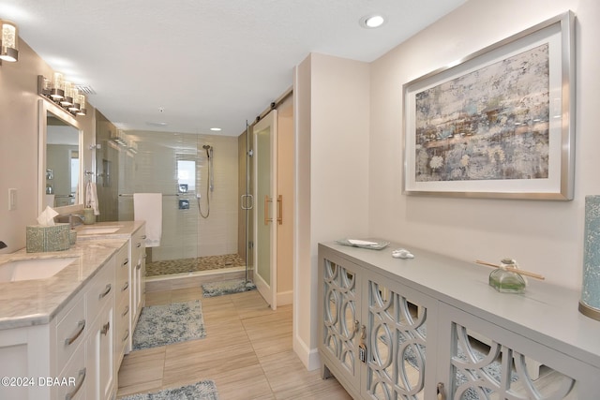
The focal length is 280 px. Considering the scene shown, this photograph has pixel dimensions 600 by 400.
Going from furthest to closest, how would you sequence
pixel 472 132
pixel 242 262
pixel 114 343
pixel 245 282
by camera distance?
pixel 242 262 > pixel 245 282 > pixel 114 343 > pixel 472 132

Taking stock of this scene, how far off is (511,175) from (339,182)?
3.51 ft

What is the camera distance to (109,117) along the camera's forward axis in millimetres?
3633

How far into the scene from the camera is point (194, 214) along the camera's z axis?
4422 mm

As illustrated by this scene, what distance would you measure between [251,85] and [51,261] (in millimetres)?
2015

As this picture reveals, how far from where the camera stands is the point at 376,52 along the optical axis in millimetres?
2047

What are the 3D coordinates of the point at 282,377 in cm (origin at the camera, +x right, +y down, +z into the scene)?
(-12, 125, 200)

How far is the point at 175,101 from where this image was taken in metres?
3.07

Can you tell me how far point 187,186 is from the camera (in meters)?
4.39

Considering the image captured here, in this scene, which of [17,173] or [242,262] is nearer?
[17,173]

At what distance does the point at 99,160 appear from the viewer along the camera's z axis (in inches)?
131

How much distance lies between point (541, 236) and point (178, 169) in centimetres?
424

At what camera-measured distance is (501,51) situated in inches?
51.8

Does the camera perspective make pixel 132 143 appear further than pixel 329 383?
Yes

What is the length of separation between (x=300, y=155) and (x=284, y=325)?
5.51 ft

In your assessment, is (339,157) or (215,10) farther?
(339,157)

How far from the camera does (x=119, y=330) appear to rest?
6.33 feet

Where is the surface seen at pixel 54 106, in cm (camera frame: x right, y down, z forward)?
(-195, -75, 227)

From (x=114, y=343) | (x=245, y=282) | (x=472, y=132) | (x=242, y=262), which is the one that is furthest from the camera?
(x=242, y=262)

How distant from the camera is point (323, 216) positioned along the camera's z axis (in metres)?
2.08

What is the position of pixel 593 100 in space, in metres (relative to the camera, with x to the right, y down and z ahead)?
(1.07, -0.36, 1.04)

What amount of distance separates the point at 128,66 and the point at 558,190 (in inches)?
109

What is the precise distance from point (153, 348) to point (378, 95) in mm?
2709
